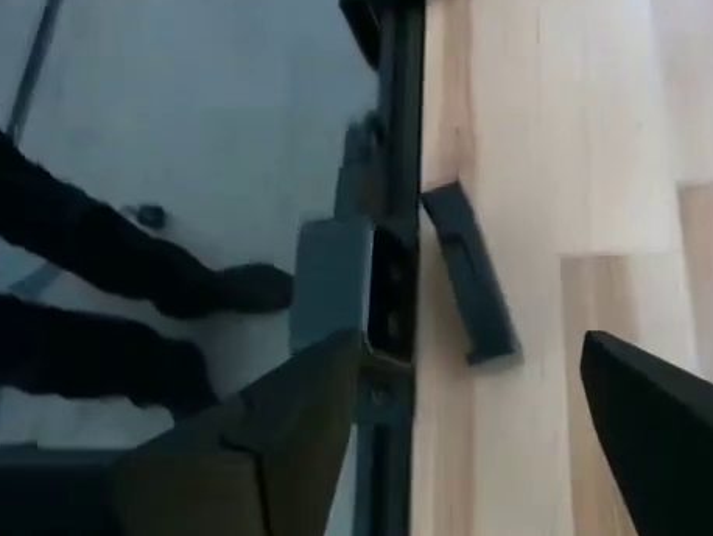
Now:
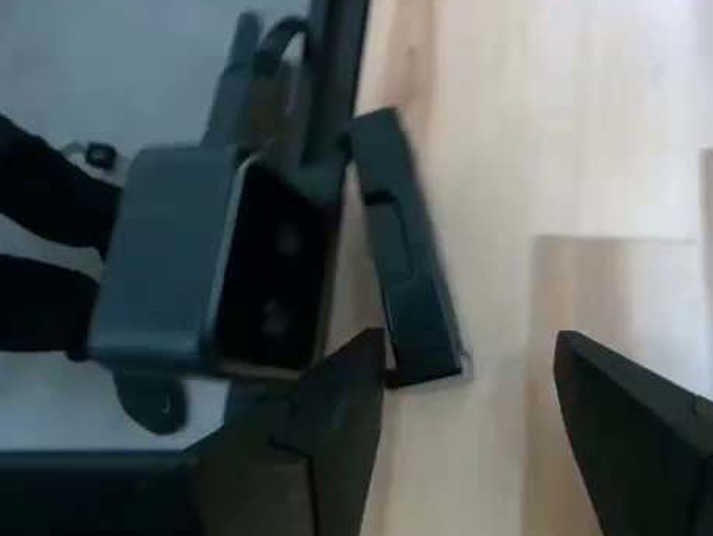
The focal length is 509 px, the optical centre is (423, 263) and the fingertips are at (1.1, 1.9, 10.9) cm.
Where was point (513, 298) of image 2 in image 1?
[548, 300]
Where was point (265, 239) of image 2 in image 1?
[384, 274]
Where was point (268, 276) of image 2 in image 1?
[387, 298]
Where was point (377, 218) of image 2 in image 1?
[451, 253]
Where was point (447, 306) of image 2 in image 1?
[503, 309]
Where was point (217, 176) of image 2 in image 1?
[356, 239]
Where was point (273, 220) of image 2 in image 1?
[386, 262]
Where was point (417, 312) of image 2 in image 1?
[483, 314]
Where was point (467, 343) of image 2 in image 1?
[518, 335]
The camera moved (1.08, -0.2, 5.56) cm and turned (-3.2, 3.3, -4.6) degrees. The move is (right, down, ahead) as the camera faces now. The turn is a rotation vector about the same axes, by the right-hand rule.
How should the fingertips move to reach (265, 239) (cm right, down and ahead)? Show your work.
In image 1: (384, 274)
Lens distortion: small
With the camera's turn undone = (384, 274) rotated by (3.2, -3.3, 4.6) degrees = (355, 241)
Disparity in x = 355 - 265 = 90 px
Pixels from centre = 355 - 423 = -68 px
Depth = (focal length · move right - pixels from centre · move ahead) / disparity = (509 · 1.08 - (-68) · 5.56) / 90 = (549.72 - (-378.08)) / 90 = 927.8 / 90 = 10.3 cm
Right of the camera = (x - centre x) · depth / focal length = (265 - 423) · 10.3 / 509 = -3.2 cm
Down from the camera = (y - centre y) · depth / focal length = (239 - 263) · 10.3 / 509 = -0.5 cm
From the fingertips = (right, down, depth) - fingertips = (-3.2, -0.5, 10.3) - (1.1, 1.9, 10.9) = (-4.3, -2.4, -0.6) cm
Between the fingers? no
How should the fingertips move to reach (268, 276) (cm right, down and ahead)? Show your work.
In image 1: (387, 298)
Lens distortion: small
With the camera's turn undone = (387, 298) rotated by (3.2, -3.3, 4.6) degrees = (356, 265)
Disparity in x = 356 - 268 = 88 px
Pixels from centre = 356 - 423 = -67 px
Depth = (focal length · move right - pixels from centre · move ahead) / disparity = (509 · 1.08 - (-67) · 5.56) / 88 = (549.72 - (-372.52)) / 88 = 922.24 / 88 = 10.5 cm
Right of the camera = (x - centre x) · depth / focal length = (268 - 423) · 10.5 / 509 = -3.2 cm
Down from the camera = (y - centre y) · depth / focal length = (276 - 263) · 10.5 / 509 = 0.3 cm
From the fingertips = (right, down, depth) - fingertips = (-3.2, 0.3, 10.5) - (1.1, 1.9, 10.9) = (-4.3, -1.6, -0.4) cm
Between the fingers? maybe
